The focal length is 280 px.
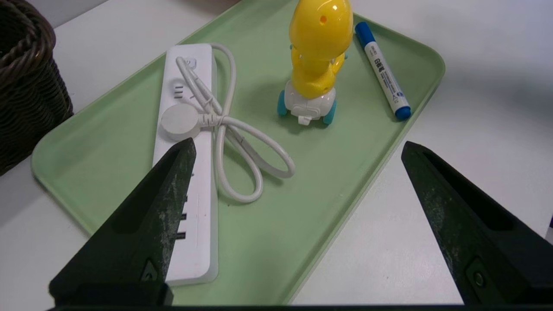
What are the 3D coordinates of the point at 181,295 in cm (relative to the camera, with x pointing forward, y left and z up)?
(20.5, 7.0, -10.2)

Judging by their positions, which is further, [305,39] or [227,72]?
[227,72]

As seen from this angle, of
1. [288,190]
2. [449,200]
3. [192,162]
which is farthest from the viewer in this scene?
[288,190]

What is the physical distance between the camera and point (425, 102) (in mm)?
298

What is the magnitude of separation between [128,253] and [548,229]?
1.043ft

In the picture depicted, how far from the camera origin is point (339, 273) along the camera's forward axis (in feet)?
0.710

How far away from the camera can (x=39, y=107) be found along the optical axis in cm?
23.8

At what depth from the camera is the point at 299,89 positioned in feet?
0.832

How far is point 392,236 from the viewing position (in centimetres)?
23.1

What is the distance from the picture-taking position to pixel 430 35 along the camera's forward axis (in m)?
0.358

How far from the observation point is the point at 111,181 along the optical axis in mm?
250

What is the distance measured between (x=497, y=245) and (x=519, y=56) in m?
0.392

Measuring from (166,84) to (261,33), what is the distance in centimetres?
15.0

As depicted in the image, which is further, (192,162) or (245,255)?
(245,255)

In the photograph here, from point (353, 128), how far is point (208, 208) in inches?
6.43

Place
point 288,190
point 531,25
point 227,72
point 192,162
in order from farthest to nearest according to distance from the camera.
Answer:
point 531,25 → point 227,72 → point 288,190 → point 192,162

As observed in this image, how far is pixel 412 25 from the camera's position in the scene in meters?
0.367

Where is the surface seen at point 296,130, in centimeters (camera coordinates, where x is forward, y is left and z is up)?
(28.0, -2.1, 2.8)

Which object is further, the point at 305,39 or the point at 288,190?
the point at 288,190

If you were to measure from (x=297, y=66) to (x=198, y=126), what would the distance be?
0.104 m

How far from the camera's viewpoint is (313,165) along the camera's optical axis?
261 mm

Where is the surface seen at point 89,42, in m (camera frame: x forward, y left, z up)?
(0.349, 0.237, 0.145)

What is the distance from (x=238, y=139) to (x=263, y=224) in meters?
0.077
